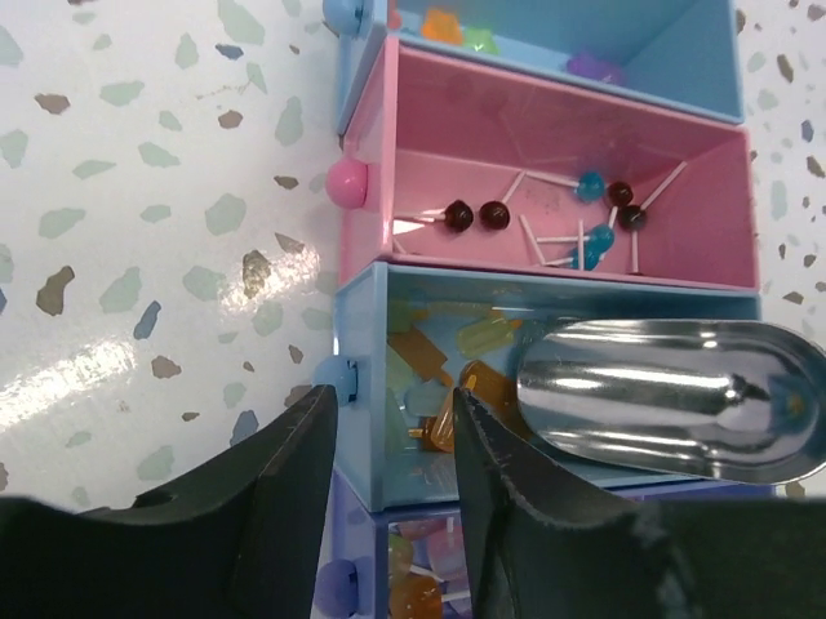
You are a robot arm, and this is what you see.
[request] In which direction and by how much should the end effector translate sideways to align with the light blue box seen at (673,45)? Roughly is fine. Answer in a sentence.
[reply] Relative to the jaws, the side-to-side position of the light blue box seen at (673,45) is 139 millimetres to the right.
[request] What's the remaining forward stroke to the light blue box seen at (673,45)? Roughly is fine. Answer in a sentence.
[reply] The gripper's remaining advance to be level with the light blue box seen at (673,45) is 191 millimetres.
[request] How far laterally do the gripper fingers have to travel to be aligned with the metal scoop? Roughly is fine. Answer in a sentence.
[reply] With respect to the gripper tips, the lateral displacement of the metal scoop is 118 millimetres to the right.
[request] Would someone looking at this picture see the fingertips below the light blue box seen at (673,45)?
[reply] Yes.
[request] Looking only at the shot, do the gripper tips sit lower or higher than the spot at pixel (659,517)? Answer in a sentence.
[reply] In the shot, the gripper tips appear higher than the spot at pixel (659,517).
